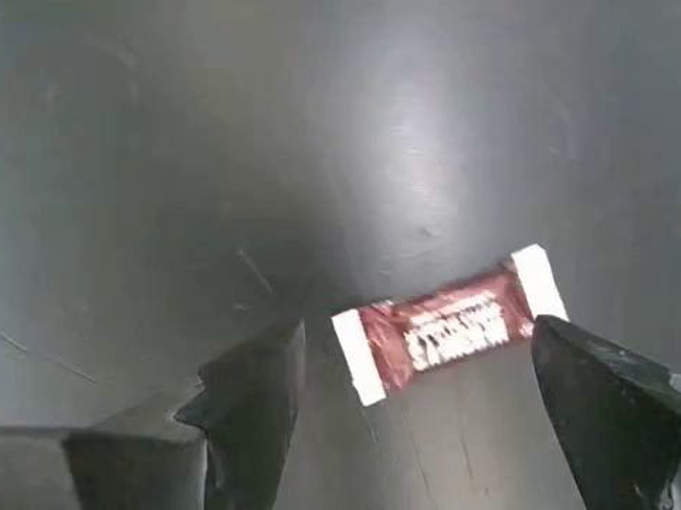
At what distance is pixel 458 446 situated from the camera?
0.166 meters

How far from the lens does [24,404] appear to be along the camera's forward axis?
16.5cm

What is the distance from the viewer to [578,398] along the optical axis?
82 millimetres

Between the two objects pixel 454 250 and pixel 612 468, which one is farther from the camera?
pixel 454 250

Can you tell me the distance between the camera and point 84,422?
0.165 meters

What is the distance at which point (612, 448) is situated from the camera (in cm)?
7.2

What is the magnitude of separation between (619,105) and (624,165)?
2.2 cm

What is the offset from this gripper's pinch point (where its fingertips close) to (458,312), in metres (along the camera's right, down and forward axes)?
(0.022, 0.001, 0.048)

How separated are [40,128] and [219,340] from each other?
0.093 meters

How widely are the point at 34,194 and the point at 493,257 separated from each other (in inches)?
6.27

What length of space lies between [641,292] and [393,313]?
95mm

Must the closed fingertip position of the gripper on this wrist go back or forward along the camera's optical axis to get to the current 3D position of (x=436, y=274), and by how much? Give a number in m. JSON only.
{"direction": "forward", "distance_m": 0.055}

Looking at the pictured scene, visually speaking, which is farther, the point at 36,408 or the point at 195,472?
the point at 36,408

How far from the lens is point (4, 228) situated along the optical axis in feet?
0.533

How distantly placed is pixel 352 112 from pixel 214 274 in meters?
0.074

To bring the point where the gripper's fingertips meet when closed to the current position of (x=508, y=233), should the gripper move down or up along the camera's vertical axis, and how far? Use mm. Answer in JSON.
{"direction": "up", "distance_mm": 27}

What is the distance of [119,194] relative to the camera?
162 mm

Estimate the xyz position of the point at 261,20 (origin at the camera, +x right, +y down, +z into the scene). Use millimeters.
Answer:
(-27, -80, 160)

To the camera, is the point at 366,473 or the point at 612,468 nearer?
the point at 612,468

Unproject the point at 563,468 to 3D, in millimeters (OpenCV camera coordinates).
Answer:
(84, 80, 167)

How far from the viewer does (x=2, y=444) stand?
1.47 inches

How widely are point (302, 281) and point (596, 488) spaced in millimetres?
108

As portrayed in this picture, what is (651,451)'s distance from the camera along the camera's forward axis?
0.063 m

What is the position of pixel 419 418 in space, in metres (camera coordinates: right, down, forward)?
(0.029, 0.059, 0.166)

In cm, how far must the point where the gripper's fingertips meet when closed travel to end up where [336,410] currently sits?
7.1
